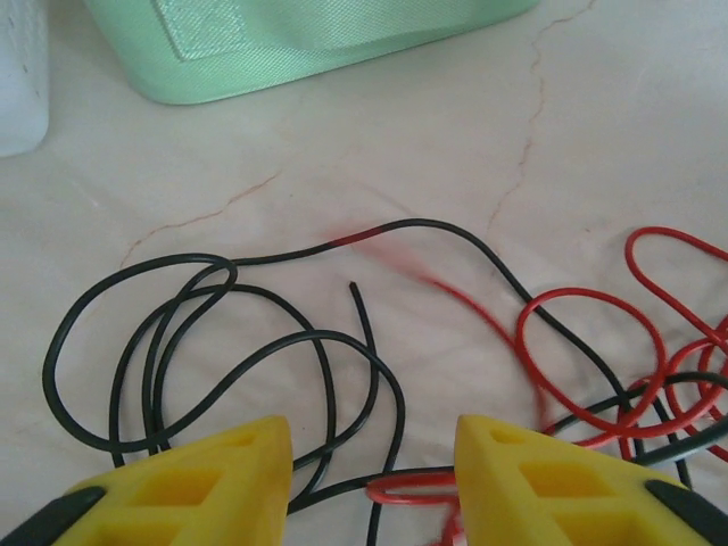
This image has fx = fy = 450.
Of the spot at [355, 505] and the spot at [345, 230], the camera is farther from the spot at [345, 230].
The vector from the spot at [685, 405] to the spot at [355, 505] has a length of 129 mm.
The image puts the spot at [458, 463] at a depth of 90 mm.
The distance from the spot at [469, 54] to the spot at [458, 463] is 225 mm.
